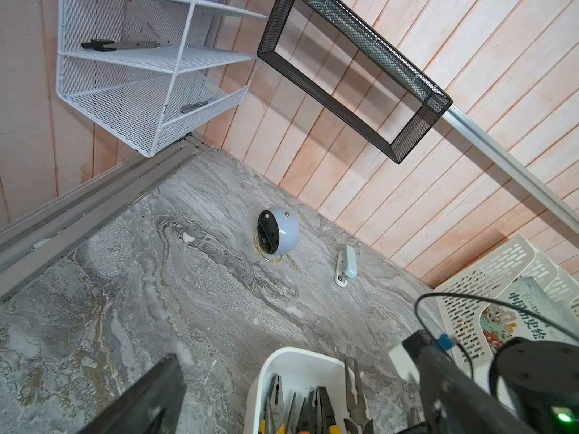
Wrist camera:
pixel (449, 280) depth from viewpoint (centimetres) = 69.3
measured depth of pixel (116, 187) (centimetres) = 46.0
viewer distance to pixel (145, 387) (centimetres) = 7.4
depth reading for pixel (383, 149) (centimetres) = 46.9
depth to pixel (74, 401) (centimetres) = 24.7
Distance (pixel (116, 187), pixel (200, 226)) (centimetres) = 16.3
farther from lens, pixel (90, 395) or pixel (200, 226) = pixel (200, 226)
